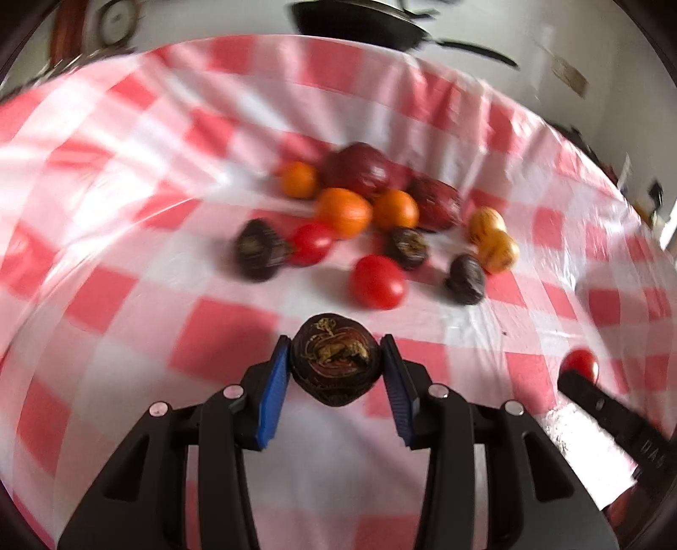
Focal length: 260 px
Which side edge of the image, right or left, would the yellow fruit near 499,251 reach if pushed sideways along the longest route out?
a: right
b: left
b
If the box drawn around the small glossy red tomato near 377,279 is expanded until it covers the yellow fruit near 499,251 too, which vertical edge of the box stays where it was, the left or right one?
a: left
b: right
a
